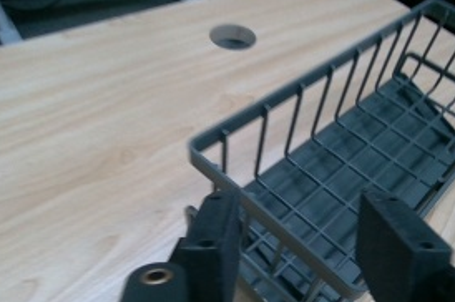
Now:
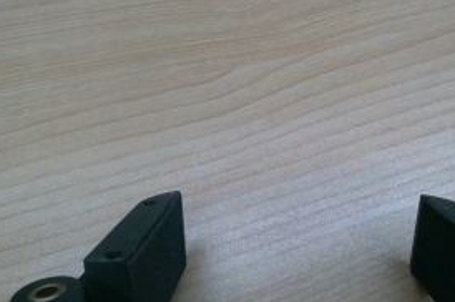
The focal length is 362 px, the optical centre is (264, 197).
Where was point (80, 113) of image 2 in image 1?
out of view
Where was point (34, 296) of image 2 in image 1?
on the gripper
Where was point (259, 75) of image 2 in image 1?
out of view
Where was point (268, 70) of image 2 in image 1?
out of view
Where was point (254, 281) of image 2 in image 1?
out of view
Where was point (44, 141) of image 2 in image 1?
out of view
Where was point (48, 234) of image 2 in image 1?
out of view
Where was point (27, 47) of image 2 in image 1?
out of view
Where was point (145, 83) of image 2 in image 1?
out of view
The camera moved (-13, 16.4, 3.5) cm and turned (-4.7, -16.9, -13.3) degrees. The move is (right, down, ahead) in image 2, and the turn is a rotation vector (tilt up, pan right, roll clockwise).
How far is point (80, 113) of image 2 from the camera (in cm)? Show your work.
Match in image 1: out of view, so can't triangulate
Estimated depth ≈ 13.7 cm
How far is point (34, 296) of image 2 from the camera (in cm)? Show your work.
Match in image 1: it moves with the camera, so can't triangulate
Estimated depth ≈ 6.1 cm
